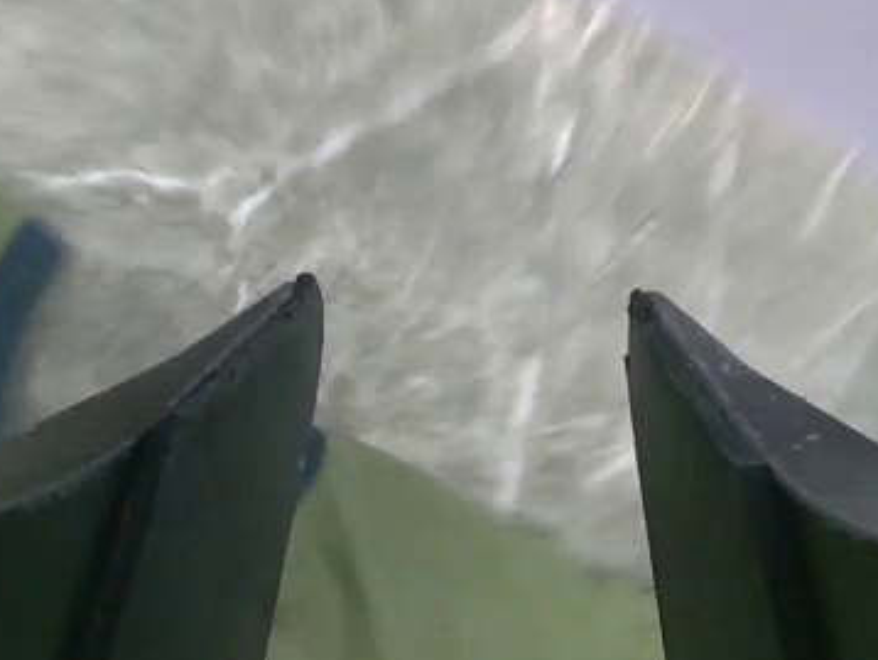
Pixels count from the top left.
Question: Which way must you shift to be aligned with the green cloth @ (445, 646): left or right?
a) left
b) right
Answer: a

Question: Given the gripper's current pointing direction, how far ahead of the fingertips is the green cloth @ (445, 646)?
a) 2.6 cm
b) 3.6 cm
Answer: a

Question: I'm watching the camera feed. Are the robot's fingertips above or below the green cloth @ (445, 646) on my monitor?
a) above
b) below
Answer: a

